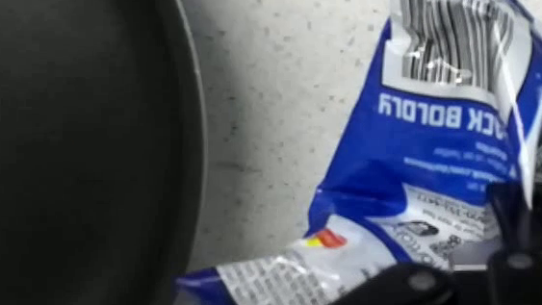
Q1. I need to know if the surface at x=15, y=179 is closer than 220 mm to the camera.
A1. No.

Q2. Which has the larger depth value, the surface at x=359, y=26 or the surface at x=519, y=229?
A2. The surface at x=359, y=26.

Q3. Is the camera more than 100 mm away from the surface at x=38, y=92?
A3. Yes.

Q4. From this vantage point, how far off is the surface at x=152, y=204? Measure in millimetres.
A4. 290 mm.

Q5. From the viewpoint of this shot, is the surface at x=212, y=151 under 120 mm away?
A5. No.

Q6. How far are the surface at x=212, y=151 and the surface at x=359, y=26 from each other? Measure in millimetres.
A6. 78 mm.

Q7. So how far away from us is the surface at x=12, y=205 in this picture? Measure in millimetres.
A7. 296 mm.

